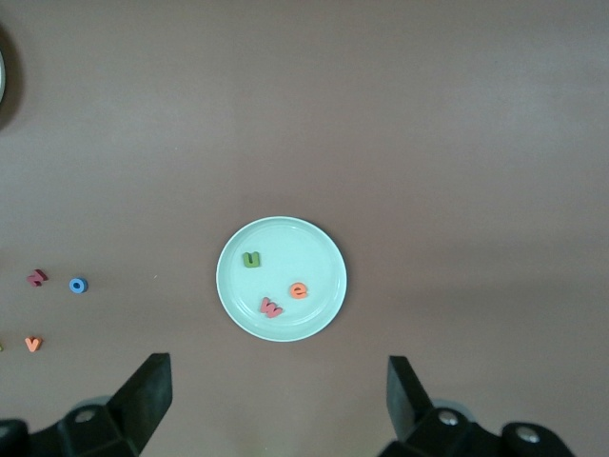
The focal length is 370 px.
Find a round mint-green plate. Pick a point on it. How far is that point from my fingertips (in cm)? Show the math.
Where the fingertips would meet: at (282, 364), depth: about 16.4 cm
Round mint-green plate: at (295, 249), depth: about 56.9 cm
Ahead = object depth - fingertip depth = 56.9 - 16.4 = 40.5 cm
Right of the fingertips: about -0.7 cm
Down from the fingertips: about -2.9 cm
Straight-line distance = sqrt(ahead^2 + right^2 + down^2) = sqrt(40.5^2 + (-0.7)^2 + (-2.9)^2) = 40.6 cm
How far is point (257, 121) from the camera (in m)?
0.541
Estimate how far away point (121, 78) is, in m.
0.541
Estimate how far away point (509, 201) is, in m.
0.543
